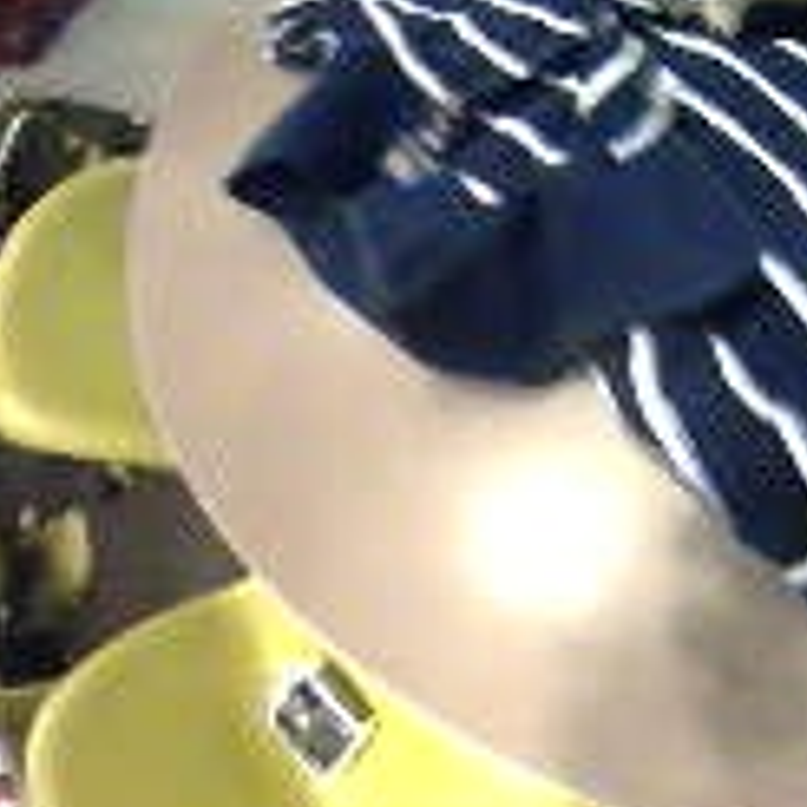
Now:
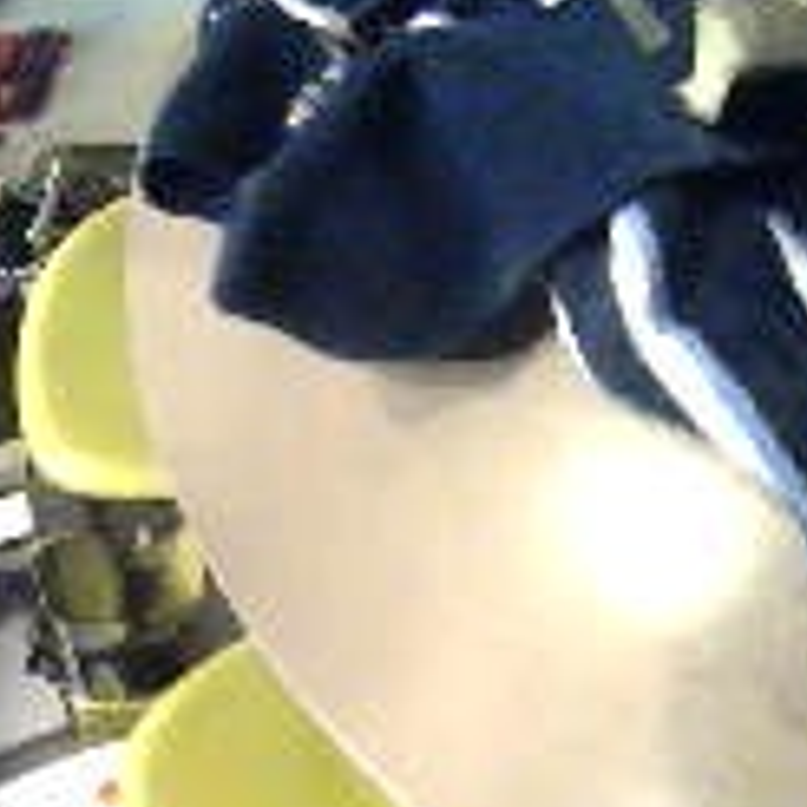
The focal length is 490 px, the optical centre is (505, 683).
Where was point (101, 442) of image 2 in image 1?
[59, 405]
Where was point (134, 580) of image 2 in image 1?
[20, 562]
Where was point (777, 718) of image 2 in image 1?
[694, 610]
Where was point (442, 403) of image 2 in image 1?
[494, 408]
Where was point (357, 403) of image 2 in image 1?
[413, 397]
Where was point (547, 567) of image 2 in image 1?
[556, 522]
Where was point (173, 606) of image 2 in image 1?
[52, 591]
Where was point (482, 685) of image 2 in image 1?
[496, 603]
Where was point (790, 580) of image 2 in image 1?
[702, 532]
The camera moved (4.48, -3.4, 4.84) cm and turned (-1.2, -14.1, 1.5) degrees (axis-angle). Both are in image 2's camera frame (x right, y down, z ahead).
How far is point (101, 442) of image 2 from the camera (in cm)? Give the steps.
Same point in image 1: (59, 405)
Lens distortion: too large to triangulate
Depth ≈ 34.1 cm
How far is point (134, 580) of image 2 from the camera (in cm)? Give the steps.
Same point in image 1: (20, 562)
Lens distortion: too large to triangulate
Depth ≈ 217.6 cm
